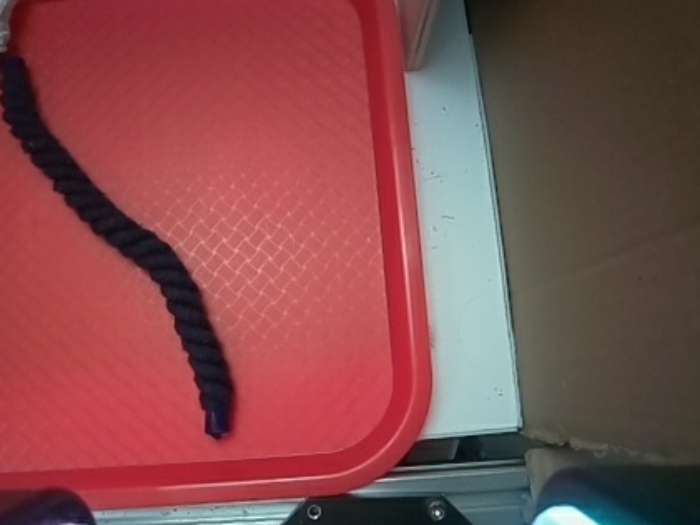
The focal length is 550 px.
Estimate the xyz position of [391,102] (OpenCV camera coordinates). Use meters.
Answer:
(0.023, -0.088, 0.313)

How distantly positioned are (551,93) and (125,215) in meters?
0.220

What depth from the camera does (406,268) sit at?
296mm

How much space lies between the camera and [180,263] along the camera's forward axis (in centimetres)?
29.2

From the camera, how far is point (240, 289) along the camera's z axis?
0.978 ft

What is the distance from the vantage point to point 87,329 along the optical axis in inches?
11.30

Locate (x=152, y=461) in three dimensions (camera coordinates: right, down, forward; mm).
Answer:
(-105, 106, 276)

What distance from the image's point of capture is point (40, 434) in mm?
274

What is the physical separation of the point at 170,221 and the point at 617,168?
21.9cm

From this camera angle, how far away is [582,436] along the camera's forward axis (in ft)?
0.765

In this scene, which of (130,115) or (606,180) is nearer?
(606,180)

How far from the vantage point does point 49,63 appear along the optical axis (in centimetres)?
31.7

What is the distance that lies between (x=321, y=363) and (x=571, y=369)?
0.123 metres

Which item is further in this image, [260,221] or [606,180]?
[260,221]

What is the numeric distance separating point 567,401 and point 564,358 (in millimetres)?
19

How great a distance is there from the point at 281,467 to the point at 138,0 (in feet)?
0.938

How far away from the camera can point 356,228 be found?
0.310 m

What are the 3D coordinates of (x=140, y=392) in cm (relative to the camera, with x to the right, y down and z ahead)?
(-11.3, 7.0, 28.3)

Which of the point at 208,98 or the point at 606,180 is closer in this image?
the point at 606,180

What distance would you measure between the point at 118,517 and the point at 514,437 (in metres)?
0.217

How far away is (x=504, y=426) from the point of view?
0.969 ft
